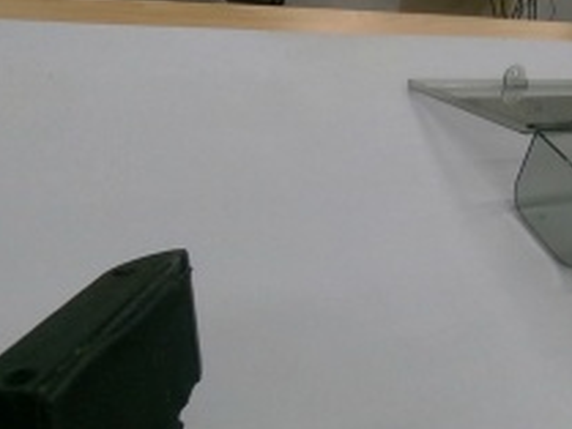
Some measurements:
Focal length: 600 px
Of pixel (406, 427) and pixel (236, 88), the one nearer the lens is pixel (406, 427).
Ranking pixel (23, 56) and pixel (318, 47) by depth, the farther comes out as pixel (318, 47).
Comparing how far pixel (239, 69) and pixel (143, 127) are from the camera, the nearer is pixel (143, 127).
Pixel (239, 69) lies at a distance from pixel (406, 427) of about 0.253 m.
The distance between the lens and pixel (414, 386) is 0.205 m.
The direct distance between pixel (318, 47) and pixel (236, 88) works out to 0.089 m.
